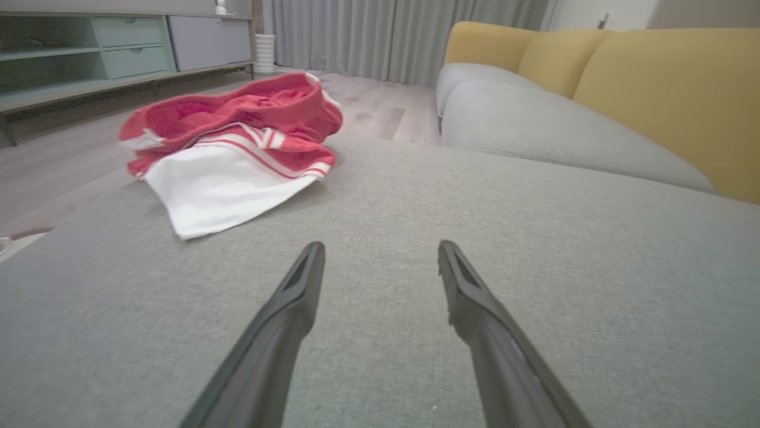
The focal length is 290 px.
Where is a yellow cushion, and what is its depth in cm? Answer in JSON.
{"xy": [671, 79], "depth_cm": 84.0}
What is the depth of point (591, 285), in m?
0.214
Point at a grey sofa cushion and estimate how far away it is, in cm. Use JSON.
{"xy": [505, 119], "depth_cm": 75.5}
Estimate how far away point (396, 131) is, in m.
1.805
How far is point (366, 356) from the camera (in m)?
0.166
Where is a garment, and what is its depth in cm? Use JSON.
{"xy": [230, 152], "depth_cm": 26.7}
